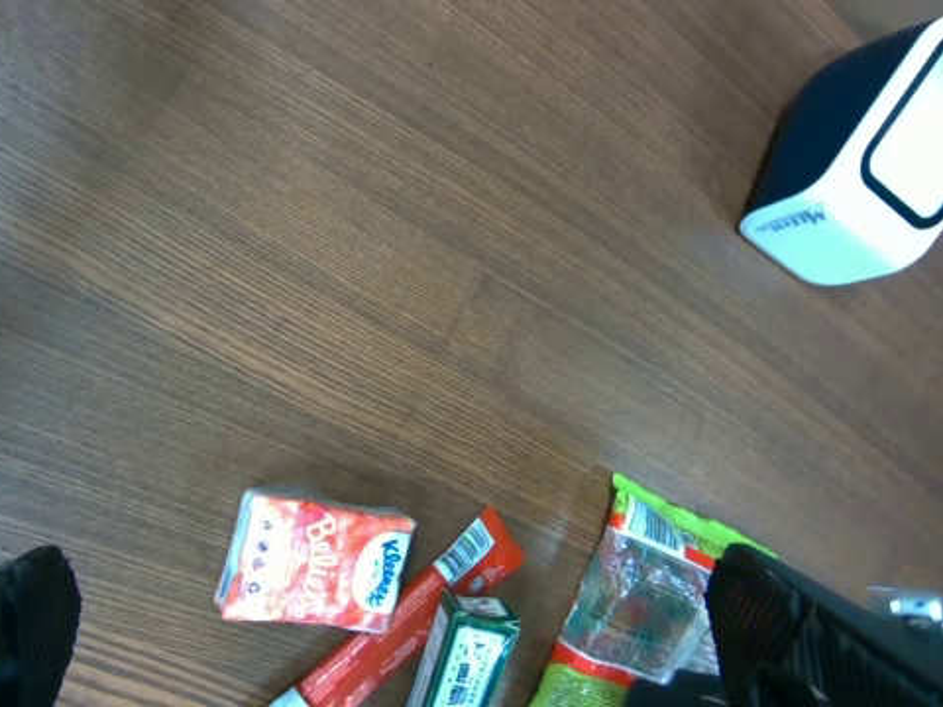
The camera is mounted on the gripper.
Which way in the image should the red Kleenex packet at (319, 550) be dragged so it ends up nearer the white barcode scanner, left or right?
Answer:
right
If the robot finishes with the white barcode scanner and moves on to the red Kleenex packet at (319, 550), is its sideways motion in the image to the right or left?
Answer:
left
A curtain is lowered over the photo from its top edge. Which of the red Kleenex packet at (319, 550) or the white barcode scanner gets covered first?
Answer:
the white barcode scanner
